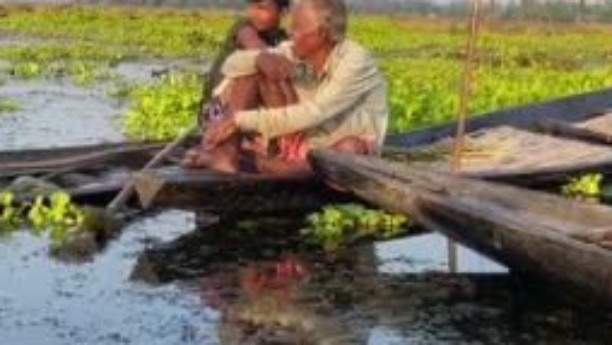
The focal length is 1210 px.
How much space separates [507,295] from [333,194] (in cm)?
145

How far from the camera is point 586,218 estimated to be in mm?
5399

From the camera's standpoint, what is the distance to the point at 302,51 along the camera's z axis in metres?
6.27

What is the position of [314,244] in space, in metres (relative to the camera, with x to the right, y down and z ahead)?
(0.04, 0.37, 6.20)

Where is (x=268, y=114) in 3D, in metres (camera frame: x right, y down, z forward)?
(-0.18, -0.29, 6.08)

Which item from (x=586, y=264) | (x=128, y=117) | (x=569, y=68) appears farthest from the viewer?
(x=569, y=68)

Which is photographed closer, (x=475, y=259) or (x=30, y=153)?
(x=475, y=259)

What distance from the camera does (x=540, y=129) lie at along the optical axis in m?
9.19

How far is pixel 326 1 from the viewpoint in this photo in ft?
20.1

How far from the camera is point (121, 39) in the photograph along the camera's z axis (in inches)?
1191

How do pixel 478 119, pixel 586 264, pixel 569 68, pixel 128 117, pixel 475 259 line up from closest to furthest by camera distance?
1. pixel 586 264
2. pixel 475 259
3. pixel 478 119
4. pixel 128 117
5. pixel 569 68

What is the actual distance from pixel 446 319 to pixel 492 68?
14.4m

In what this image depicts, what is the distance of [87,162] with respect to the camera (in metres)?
6.98

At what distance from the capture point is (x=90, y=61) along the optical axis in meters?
21.8

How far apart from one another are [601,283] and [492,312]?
0.66m

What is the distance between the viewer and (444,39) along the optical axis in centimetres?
3328

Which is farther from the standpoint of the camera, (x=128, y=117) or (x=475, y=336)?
(x=128, y=117)

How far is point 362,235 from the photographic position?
6477 mm

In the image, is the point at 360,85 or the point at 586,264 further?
the point at 360,85

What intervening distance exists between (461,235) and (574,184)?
2.68 m

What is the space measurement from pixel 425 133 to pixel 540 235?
12.1 feet

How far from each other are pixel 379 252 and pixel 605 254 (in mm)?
1903

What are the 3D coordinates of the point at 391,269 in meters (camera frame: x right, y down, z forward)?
(0.41, 0.46, 5.75)
